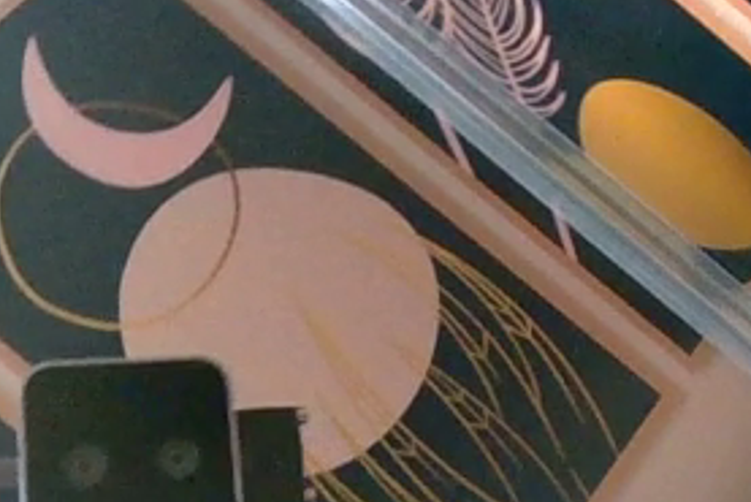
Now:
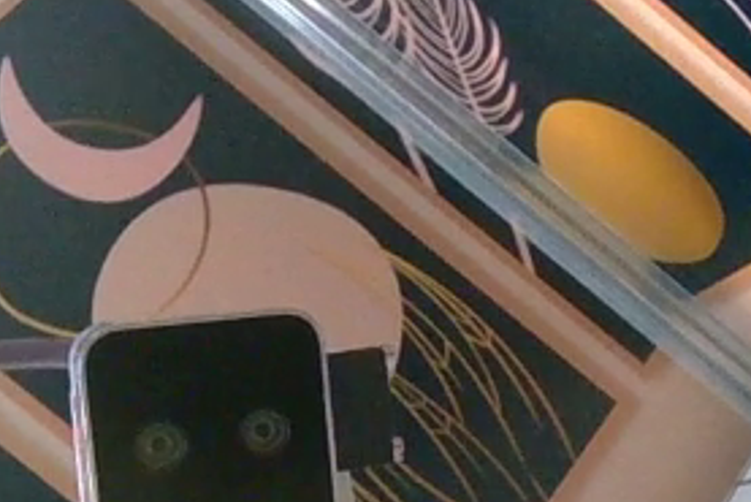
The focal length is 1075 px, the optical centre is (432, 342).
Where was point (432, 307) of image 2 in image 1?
[470, 297]
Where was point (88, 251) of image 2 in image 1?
[115, 237]
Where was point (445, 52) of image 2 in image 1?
[484, 30]
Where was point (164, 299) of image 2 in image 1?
[193, 287]
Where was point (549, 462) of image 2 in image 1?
[590, 457]
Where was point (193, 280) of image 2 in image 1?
[223, 267]
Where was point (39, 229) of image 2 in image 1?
[65, 215]
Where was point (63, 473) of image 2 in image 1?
hidden
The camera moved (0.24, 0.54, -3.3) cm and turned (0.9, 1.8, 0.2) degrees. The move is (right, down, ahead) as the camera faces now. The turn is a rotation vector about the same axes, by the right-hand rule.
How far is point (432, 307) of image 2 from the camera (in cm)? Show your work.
Match in image 1: (470, 297)
Lens distortion: small
Without the rotation = (470, 297) rotated by (-0.9, -1.8, -0.2) degrees = (436, 314)
Shift in y = 314 − 307 = 7 px, too small to triangulate
Depth by eye ≈ 92.0 cm
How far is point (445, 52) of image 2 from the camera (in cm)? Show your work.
Match in image 1: (484, 30)
Lens distortion: small
Without the rotation = (484, 30) rotated by (-0.9, -1.8, -0.2) degrees = (449, 48)
Shift in x = 449 − 445 = 4 px, too small to triangulate
Depth by eye ≈ 88.6 cm
